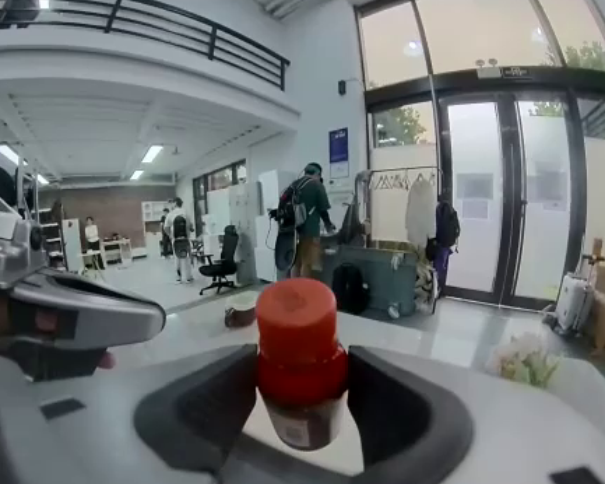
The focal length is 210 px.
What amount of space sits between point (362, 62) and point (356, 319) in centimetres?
350.7

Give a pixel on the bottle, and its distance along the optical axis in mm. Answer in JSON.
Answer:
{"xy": [301, 361], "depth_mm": 68}

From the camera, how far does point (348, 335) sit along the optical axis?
0.53 m

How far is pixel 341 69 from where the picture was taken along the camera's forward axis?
2485 mm

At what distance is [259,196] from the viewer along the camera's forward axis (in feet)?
10.69

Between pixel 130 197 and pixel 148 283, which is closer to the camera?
pixel 148 283

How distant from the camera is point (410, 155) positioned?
2.43 metres

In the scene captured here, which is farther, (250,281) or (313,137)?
(250,281)

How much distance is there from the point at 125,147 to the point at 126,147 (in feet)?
0.12

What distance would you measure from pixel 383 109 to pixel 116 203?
6.62 meters

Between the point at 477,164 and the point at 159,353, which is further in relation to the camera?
the point at 477,164

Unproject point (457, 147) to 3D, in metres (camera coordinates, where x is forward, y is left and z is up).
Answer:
(2.041, -1.828, 1.113)

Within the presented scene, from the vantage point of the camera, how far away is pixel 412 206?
2.27m

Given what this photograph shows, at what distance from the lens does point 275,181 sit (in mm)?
3021

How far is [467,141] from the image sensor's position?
1.96 metres

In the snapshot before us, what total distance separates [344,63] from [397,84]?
0.82 m

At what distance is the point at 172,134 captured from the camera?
129.88 inches

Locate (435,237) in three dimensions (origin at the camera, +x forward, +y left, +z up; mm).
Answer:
(1952, -1355, 50)
